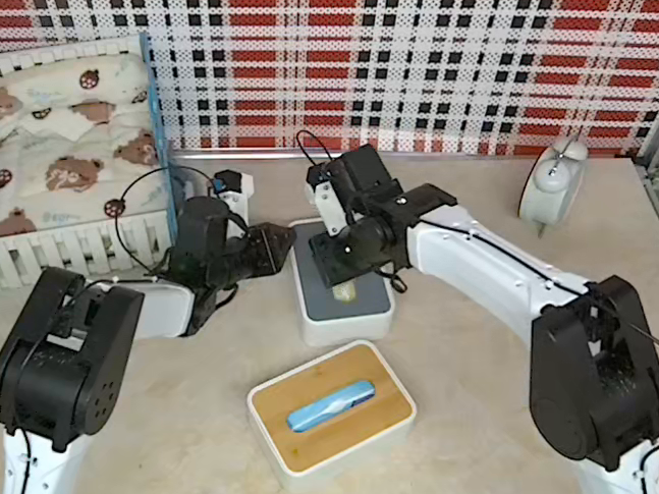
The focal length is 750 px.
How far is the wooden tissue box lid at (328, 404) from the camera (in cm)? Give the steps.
Endpoints: (264, 435), (393, 374)
Real span: about 17.9 cm
Span in pixels = sqrt((393 - 264)^2 + (435 - 374)^2) = 143 px
Distance from the camera = focal length * real span / span in pixels = 750 * 17.9 / 143 = 93.9 cm
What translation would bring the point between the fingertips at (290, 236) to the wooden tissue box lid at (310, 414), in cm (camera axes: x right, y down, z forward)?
1.9, 21.2, -16.3
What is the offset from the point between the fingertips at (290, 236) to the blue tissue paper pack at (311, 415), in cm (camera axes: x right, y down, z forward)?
2.0, 21.3, -16.4
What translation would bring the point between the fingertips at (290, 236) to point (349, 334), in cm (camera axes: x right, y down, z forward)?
7.7, 13.0, -6.4
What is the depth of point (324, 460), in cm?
84.4
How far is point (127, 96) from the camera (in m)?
1.121
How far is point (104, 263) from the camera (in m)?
1.071
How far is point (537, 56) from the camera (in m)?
1.140
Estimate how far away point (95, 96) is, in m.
1.117
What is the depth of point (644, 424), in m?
0.602
